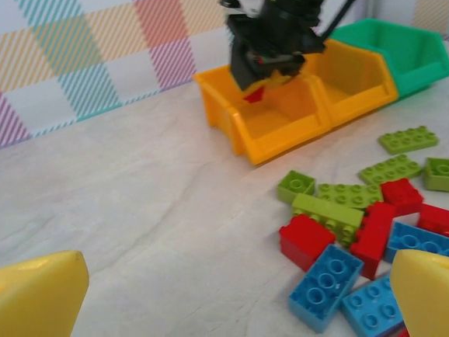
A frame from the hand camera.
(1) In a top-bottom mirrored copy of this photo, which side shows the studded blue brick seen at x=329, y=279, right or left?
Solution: Right
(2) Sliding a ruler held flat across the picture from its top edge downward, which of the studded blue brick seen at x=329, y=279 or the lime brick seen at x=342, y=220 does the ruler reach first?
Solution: The lime brick
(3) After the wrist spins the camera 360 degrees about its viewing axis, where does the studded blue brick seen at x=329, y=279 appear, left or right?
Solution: Right
